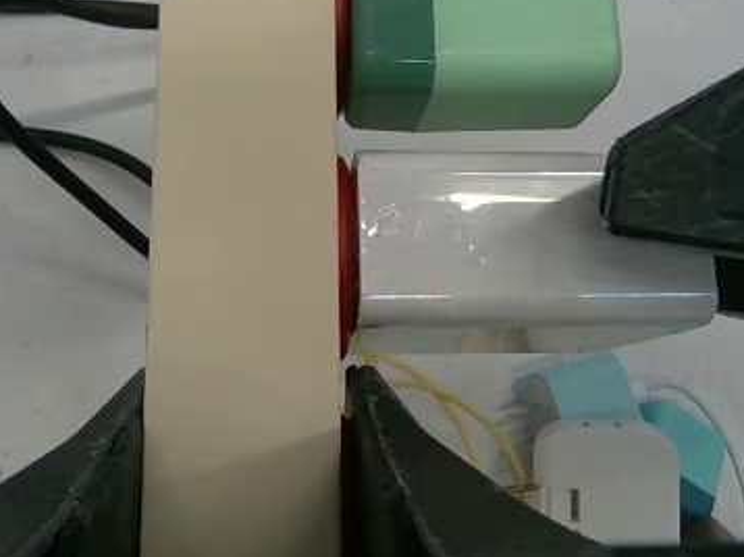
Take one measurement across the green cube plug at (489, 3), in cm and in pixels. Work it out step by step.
True size ≈ 4.4 cm
Edges: (351, 2), (615, 5)
Size in the image = sqrt((615 - 351)^2 + (5 - 2)^2) = 264 px
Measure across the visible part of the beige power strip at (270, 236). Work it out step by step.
True size ≈ 2.7 cm
Edges: (152, 236), (335, 236)
Size in the image = 335 - 152 = 183 px
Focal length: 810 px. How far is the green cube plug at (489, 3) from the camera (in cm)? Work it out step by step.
Distance from the camera = focal length * true size / size in the image = 810 * 4.4 / 264 = 13.5 cm
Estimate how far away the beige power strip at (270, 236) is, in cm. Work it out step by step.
Distance from the camera = focal length * true size / size in the image = 810 * 2.7 / 183 = 12.0 cm
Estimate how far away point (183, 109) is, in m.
0.124
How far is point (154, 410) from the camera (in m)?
0.114
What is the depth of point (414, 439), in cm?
10.5
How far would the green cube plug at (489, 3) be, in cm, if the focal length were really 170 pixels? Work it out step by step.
Distance from the camera = focal length * true size / size in the image = 170 * 4.4 / 264 = 2.8 cm
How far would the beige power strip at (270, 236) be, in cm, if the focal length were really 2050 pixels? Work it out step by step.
Distance from the camera = focal length * true size / size in the image = 2050 * 2.7 / 183 = 30.2 cm
